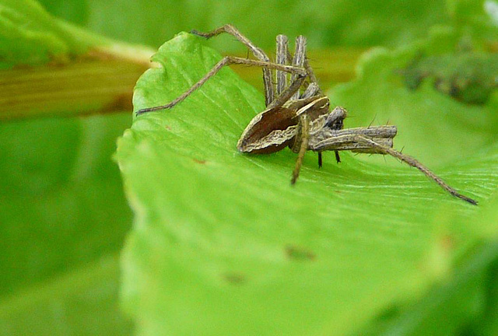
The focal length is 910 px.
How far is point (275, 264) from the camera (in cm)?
6.8
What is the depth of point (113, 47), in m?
0.124
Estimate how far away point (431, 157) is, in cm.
14.6
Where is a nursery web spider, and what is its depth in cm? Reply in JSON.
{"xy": [299, 111], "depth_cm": 11.0}
